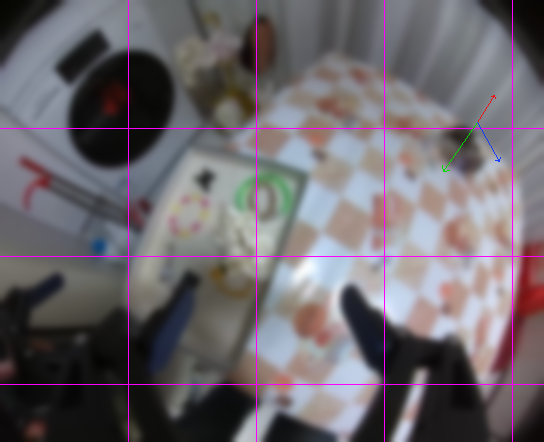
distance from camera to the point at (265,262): 265 millimetres.
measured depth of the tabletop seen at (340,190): 314 millimetres.
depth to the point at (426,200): 294 millimetres.
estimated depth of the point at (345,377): 239 millimetres.
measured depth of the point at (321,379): 243 millimetres.
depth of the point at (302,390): 240 millimetres.
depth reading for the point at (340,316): 267 millimetres.
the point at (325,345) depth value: 257 millimetres.
